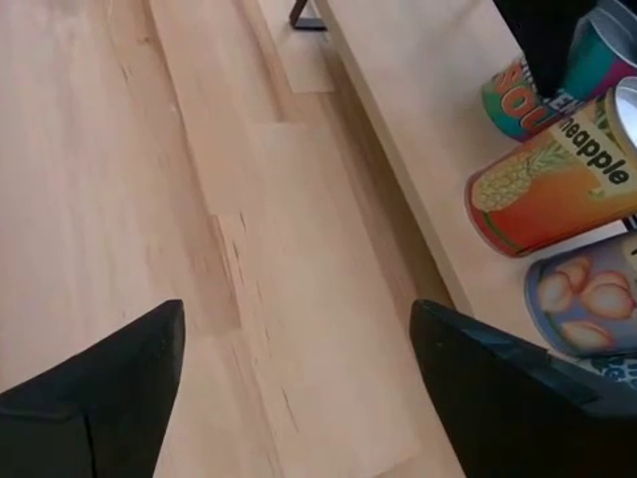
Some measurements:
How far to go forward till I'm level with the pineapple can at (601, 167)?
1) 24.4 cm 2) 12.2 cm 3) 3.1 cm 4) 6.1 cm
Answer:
2)
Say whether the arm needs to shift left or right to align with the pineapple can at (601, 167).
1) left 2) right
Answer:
2)
